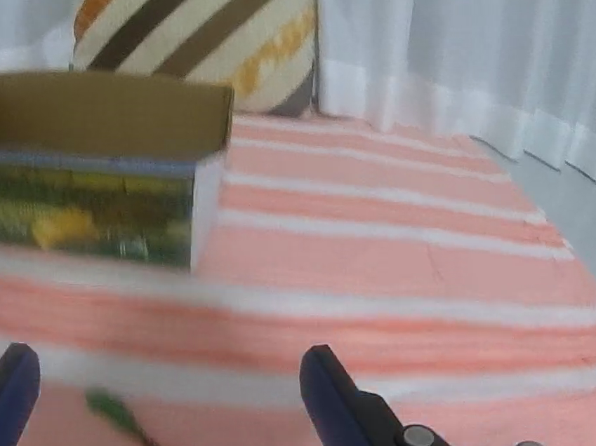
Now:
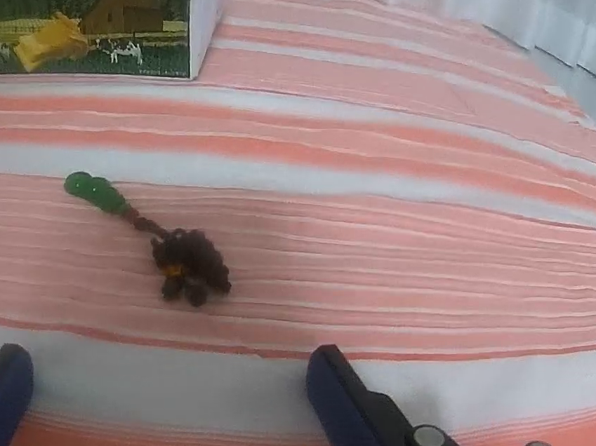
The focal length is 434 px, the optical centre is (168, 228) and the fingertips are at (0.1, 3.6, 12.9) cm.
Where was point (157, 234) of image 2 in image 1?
out of view
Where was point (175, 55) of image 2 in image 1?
[177, 253]
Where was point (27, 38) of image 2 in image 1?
[44, 222]
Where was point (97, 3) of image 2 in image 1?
[108, 203]
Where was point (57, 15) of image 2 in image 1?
[71, 207]
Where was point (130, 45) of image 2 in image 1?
[137, 241]
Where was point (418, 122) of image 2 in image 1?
[394, 308]
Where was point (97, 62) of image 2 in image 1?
[107, 252]
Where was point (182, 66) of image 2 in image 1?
[183, 261]
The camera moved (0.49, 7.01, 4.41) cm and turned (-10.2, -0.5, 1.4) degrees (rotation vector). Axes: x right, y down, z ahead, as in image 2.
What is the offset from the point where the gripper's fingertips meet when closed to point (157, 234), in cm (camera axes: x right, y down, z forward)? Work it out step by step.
Same point in image 1: out of view, so can't triangulate
Depth by eye: about 15.9 cm
Right of the camera = (x - centre x) * depth / focal length = (157 - 168) * 15.9 / 434 = -0.4 cm
Down from the camera = (y - centre y) * depth / focal length = (234 - 228) * 15.9 / 434 = 0.2 cm
From the fingertips = (right, down, depth) - fingertips = (-0.4, 0.2, 15.9) - (0.1, 3.6, 12.9) = (-0.5, -3.4, 3.0) cm
Is that point where the fingertips would close? no
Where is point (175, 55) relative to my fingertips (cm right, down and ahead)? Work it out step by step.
Same point in image 1: (177, 253)
Lens distortion: too large to triangulate
Depth by eye: about 25.3 cm
Right of the camera: about 0.4 cm
Down from the camera: about -10.8 cm
From the fingertips = (right, down, depth) - fingertips = (0.4, -10.8, 25.3) - (0.1, 3.6, 12.9) = (0.3, -14.4, 12.4) cm
Is that point where the fingertips would close? no
